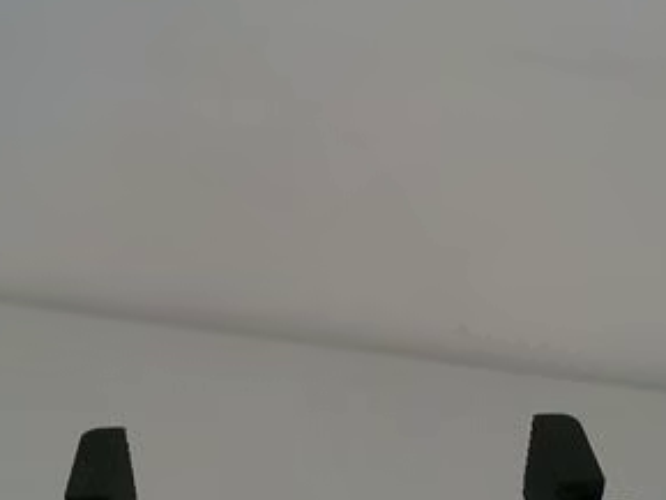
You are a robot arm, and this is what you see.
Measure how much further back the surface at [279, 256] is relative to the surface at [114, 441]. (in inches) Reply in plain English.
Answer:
The extra depth of the surface at [279, 256] over the surface at [114, 441] is 13.1 inches.
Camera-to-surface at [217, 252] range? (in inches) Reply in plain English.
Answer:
The distance from the camera to the surface at [217, 252] comes out to 19.6 inches.
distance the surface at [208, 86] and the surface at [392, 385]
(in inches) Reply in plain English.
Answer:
The distance from the surface at [208, 86] to the surface at [392, 385] is 7.0 inches.
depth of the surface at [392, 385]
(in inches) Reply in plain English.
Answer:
The range from the camera to the surface at [392, 385] is 18.4 inches.
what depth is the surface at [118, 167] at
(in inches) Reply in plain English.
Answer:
Along the camera's viewing axis, the surface at [118, 167] is 19.2 inches out.
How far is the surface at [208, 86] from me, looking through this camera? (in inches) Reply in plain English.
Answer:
The distance from the camera to the surface at [208, 86] is 18.0 inches.
